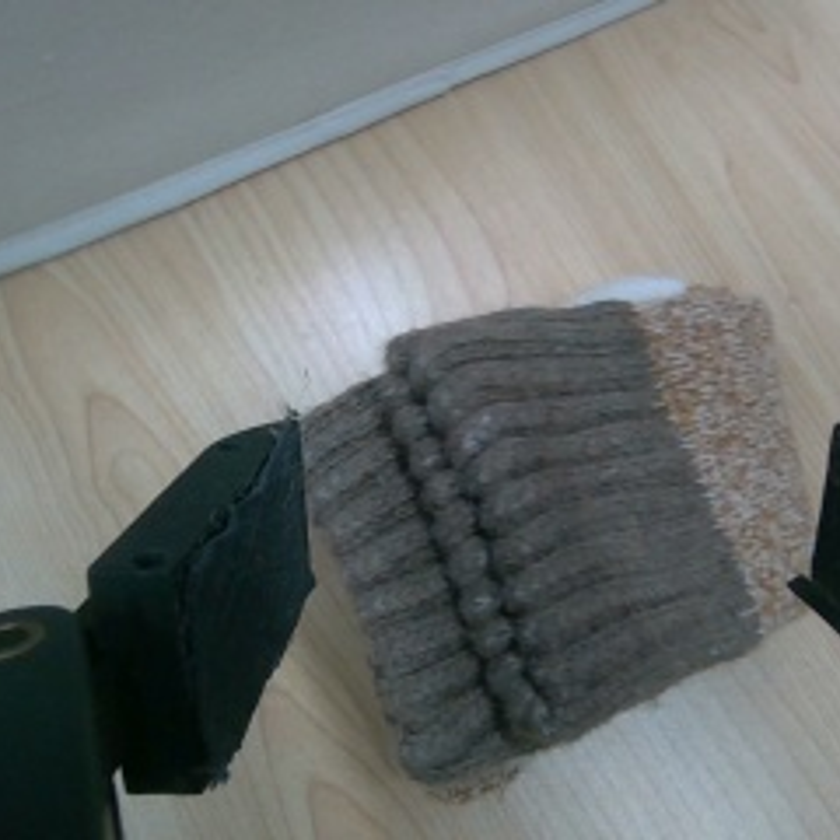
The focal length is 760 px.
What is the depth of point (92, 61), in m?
0.179
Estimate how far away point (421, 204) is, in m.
0.252
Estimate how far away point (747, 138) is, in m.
0.282
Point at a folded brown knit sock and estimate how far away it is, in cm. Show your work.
Position in the image: (568, 540)
Edge pixels: (502, 313), (643, 701)
Apparent size = √((643 − 502)² + (701 − 313)²) = 413 px
True size ≈ 8.1 cm
Distance from the camera = focal length × true size / apparent size = 760 × 8.1 / 413 = 14.9 cm
